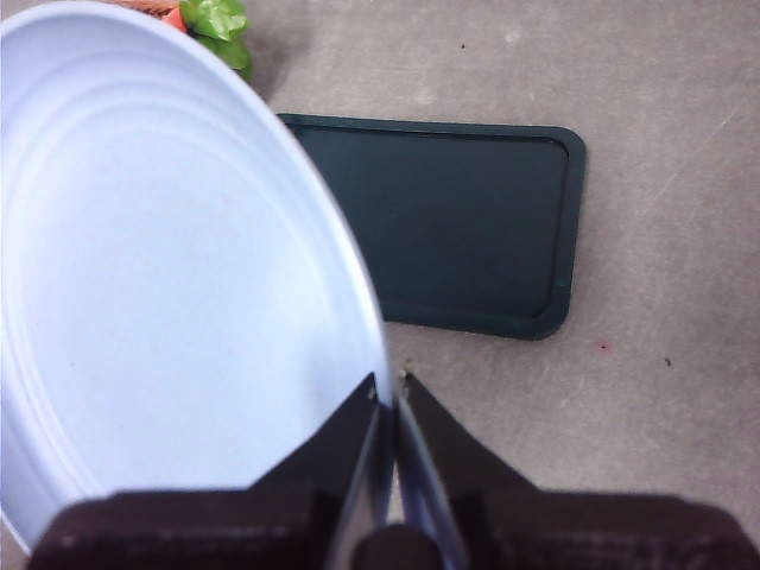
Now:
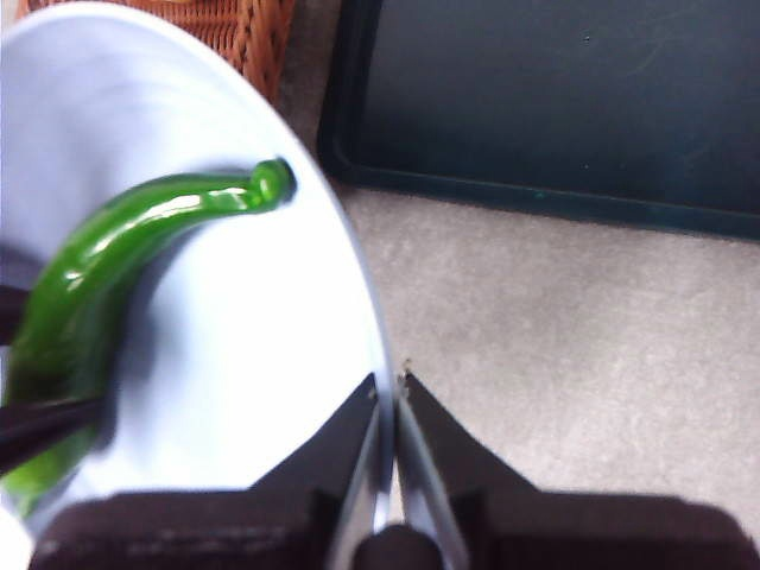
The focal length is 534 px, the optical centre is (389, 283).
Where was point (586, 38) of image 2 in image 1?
[388, 214]
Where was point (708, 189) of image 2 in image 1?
[455, 302]
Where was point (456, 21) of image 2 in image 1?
hidden
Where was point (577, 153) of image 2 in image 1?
[382, 279]
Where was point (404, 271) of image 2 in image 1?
hidden
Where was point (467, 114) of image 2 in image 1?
hidden
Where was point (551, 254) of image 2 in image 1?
hidden
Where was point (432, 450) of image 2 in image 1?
on the gripper
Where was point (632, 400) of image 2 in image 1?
hidden
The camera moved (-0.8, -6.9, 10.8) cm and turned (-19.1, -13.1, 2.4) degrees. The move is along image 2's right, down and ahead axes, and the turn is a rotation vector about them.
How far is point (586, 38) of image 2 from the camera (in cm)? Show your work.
Same point in image 1: (388, 214)
Lens distortion: small
Corrected for the turn = (388, 214) rotated by (19.1, 13.1, -2.4) degrees = (513, 9)
Disparity in x = 513 - 586 = -73 px
Pixels from centre = 513 - 389 = 124 px
Depth = (focal length * move right - pixels from centre * move ahead) / disparity = (534 * (-0.8) - 124 * 10.8) / (-73) = (-427.2 - 1339.2) / (-73) = -1766.4 / (-73) = 24.2 cm
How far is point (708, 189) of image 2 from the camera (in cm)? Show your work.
Same point in image 1: (455, 302)
Lens distortion: small
Corrected for the turn = (455, 302) rotated by (19.1, 13.1, -2.4) degrees = (589, 108)
Disparity in x = 589 - 708 = -119 px
Pixels from centre = 589 - 389 = 200 px
Depth = (focal length * move right - pixels from centre * move ahead) / disparity = (534 * (-0.8) - 200 * 10.8) / (-119) = (-427.2 - 2160) / (-119) = -2587.2 / (-119) = 21.7 cm
